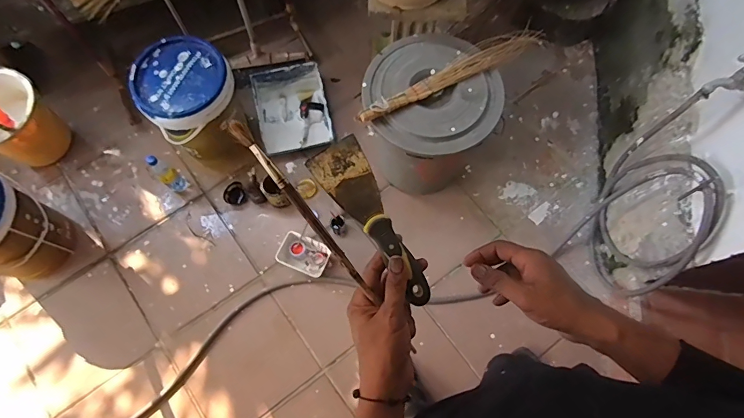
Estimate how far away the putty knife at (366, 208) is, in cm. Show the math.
Edges: (328, 147), (423, 305)
True span across the line of sight ≈ 19.9 cm
Apparent span = √((423 − 328)² + (305 − 147)²) = 184 px
Focal length ≈ 420 px
Distance from the camera = focal length × true span / apparent span = 420 × 19.9 / 184 = 45.4 cm
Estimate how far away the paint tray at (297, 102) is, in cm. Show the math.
Edges: (283, 66), (300, 151)
True span across the line of sight ≈ 34.1 cm
Apparent span = √((300 − 283)² + (151 − 66)²) = 87 px
Distance from the camera = focal length × true span / apparent span = 420 × 34.1 / 87 = 164.6 cm
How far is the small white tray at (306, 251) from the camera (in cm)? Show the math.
Edges: (280, 243), (327, 265)
True span across the line of sight ≈ 18.4 cm
Apparent span = √((327 − 280)² + (265 − 243)²) = 52 px
Distance from the camera = focal length × true span / apparent span = 420 × 18.4 / 52 = 148.6 cm
